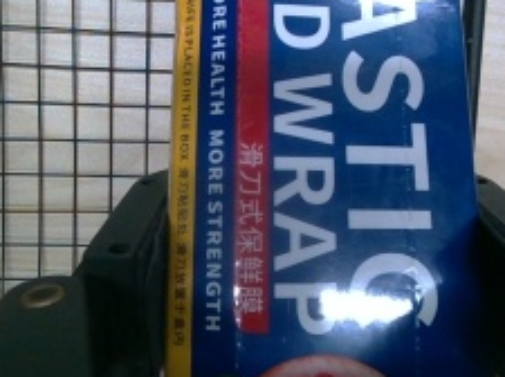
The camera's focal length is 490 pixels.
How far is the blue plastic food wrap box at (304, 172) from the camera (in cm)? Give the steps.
Actual size ≈ 4.8 cm
Opposite edges: (169, 172), (472, 172)
Apparent size = 472 - 169 = 303 px
Depth = focal length * actual size / apparent size = 490 * 4.8 / 303 = 7.8 cm
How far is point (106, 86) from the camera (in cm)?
17.7
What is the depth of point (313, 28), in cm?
7.8
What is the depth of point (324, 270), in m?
0.07
